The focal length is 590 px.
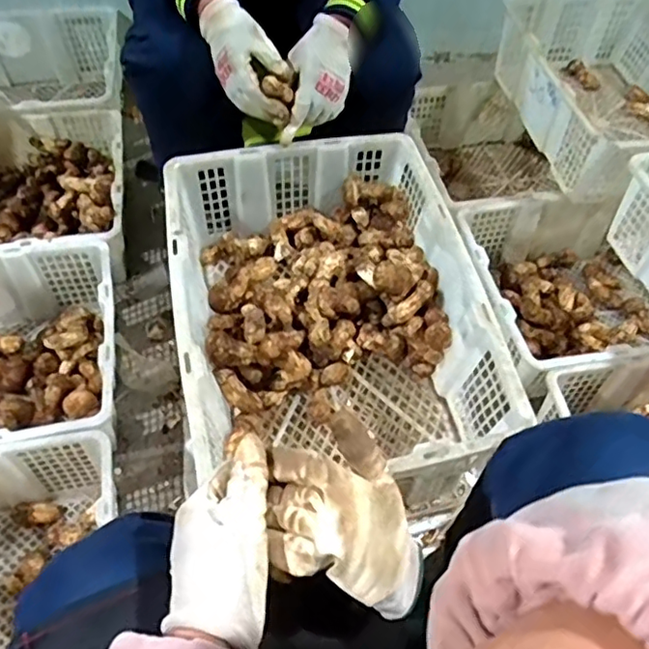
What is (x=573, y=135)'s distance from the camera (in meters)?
1.091

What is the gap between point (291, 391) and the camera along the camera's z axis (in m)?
0.786

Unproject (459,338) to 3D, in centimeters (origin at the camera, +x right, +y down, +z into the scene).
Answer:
(16.7, 1.7, 73.6)

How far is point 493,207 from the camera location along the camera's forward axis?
1.126 meters

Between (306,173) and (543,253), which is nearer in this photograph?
(306,173)

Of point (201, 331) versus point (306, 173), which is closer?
point (201, 331)

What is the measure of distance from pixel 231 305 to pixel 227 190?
0.175 meters

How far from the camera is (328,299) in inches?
30.77

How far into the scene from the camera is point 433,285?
2.606ft

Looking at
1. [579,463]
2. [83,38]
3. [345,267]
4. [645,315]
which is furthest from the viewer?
[83,38]

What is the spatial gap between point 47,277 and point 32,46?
2.326 ft

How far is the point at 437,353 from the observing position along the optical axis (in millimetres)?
762

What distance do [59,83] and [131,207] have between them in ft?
1.594

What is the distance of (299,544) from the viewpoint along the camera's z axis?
400mm

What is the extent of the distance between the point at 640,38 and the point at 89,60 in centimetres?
128.8

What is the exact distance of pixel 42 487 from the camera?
2.937ft

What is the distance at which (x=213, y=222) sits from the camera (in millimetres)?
906

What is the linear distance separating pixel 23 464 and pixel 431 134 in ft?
3.676

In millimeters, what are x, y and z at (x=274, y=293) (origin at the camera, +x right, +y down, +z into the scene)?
(-65, -41, 776)

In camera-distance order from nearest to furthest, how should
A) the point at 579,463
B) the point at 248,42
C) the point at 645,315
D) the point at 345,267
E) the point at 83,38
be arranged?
the point at 579,463 → the point at 248,42 → the point at 345,267 → the point at 645,315 → the point at 83,38

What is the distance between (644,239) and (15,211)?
1128 millimetres

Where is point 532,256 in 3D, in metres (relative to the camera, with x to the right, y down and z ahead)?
(0.440, -0.144, 1.256)

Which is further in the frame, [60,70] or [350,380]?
[60,70]
